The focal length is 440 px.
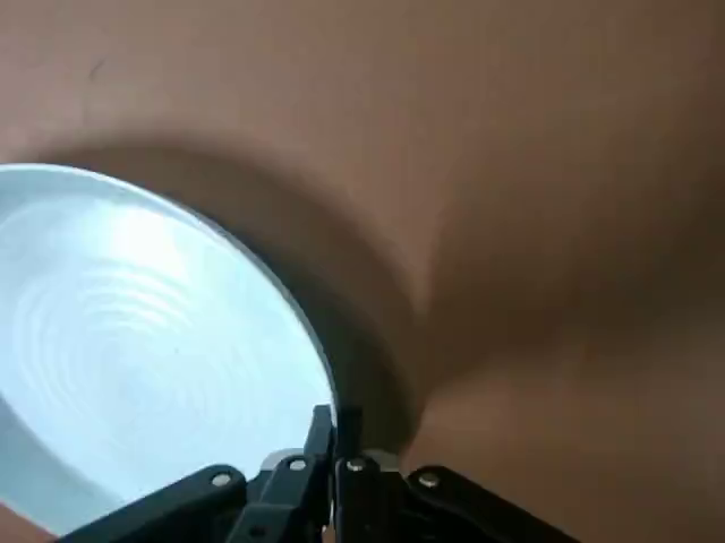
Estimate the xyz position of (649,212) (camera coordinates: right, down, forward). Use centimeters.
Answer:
(8.2, -1.8, 12.5)

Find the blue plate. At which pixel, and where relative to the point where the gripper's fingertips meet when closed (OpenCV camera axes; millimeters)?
(136, 329), offset (-79, -33, 12)

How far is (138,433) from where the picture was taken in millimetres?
192

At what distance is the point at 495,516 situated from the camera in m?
0.09

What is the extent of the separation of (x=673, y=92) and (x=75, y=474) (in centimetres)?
27.5

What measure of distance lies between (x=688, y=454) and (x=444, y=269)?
0.391ft

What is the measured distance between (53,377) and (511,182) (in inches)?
7.83

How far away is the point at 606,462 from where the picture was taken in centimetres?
16.8

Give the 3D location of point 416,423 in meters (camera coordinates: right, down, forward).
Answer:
(0.020, 0.059, 0.171)

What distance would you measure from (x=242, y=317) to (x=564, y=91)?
12.1 centimetres

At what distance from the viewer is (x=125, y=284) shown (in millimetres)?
159

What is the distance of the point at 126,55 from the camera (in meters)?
0.12

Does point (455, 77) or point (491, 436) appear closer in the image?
point (455, 77)

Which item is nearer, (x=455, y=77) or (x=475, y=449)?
(x=455, y=77)

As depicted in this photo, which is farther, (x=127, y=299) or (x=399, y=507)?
(x=127, y=299)

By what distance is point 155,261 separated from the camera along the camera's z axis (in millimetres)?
152

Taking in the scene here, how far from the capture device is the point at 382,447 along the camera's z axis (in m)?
0.18

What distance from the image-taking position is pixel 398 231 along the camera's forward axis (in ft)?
0.45
